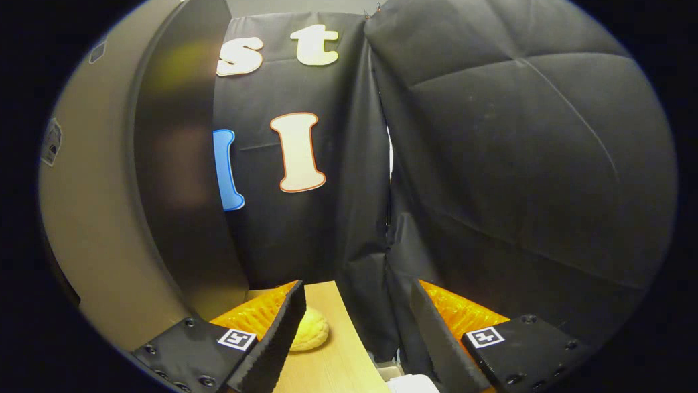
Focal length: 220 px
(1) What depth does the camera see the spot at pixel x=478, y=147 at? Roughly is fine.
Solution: roughly 36 cm
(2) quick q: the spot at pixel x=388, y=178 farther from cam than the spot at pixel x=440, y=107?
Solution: yes
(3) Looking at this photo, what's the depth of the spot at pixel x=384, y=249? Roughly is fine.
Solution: roughly 88 cm
